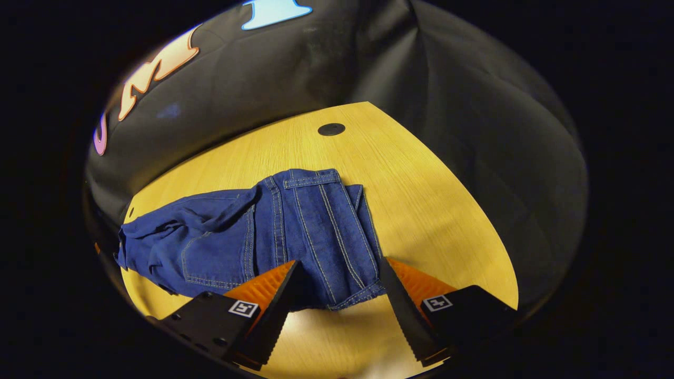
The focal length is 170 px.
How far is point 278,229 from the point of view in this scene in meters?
0.164

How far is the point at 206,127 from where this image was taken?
324 millimetres

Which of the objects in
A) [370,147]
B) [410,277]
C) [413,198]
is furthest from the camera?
[370,147]

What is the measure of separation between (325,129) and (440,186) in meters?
0.247

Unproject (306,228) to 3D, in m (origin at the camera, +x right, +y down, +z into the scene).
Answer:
(-0.030, 0.037, 0.156)

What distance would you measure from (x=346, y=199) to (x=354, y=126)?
21.8cm

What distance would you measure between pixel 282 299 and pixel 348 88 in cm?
51.4

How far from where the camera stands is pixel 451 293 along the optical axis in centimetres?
6.1

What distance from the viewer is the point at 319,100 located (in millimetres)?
397

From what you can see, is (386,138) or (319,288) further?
(386,138)

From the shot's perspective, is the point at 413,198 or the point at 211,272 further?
the point at 413,198

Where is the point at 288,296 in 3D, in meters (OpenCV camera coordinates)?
(-0.035, 0.083, 0.095)

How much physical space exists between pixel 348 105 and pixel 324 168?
28.6 centimetres

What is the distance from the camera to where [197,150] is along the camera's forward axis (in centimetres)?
35.9

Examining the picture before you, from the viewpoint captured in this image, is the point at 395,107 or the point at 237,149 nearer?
the point at 237,149

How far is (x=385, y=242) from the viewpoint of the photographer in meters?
0.161

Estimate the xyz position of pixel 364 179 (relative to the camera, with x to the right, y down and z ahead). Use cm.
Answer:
(3.5, -2.1, 22.1)

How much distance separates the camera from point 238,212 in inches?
7.08

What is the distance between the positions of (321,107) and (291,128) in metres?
0.136

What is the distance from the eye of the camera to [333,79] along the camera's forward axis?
0.353 metres

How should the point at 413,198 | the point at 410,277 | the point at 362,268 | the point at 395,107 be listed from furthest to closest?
1. the point at 395,107
2. the point at 413,198
3. the point at 362,268
4. the point at 410,277

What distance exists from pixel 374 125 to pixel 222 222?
33.1 centimetres

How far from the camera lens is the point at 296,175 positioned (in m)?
0.195
